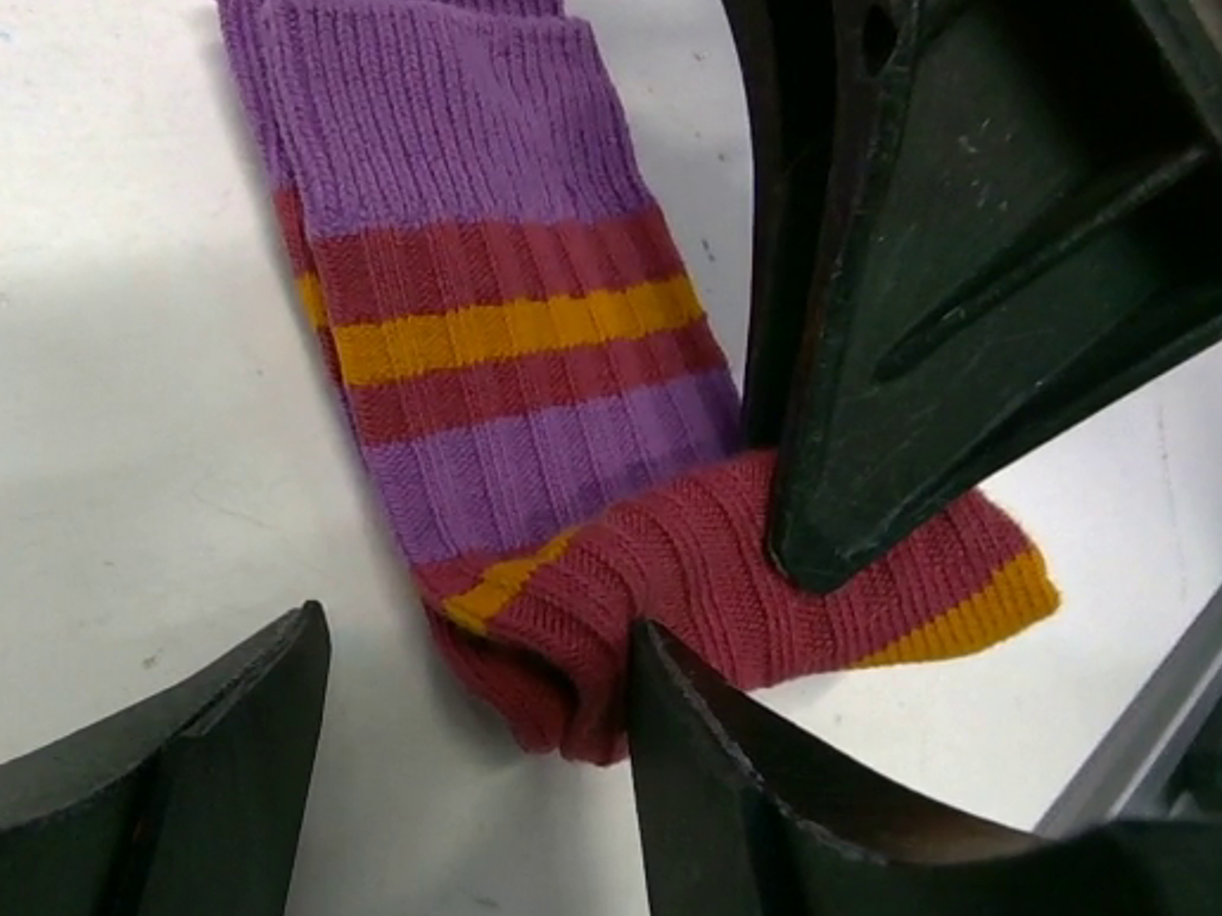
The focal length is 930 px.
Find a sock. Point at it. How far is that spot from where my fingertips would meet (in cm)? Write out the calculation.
Where the fingertips would meet: at (472, 634), depth ≈ 14.9 cm
Sock: at (537, 385), depth ≈ 16.4 cm
Ahead = object depth - fingertip depth = 16.4 - 14.9 = 1.5 cm
Right of the fingertips ≈ 1.1 cm
Down from the fingertips ≈ -4.2 cm
Straight-line distance = √(ahead² + right² + down²) = √(1.5² + 1.1² + (-4.2)²) = 4.6 cm
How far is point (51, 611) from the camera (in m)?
0.13
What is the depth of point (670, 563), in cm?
14.1
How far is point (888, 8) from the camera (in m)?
0.11
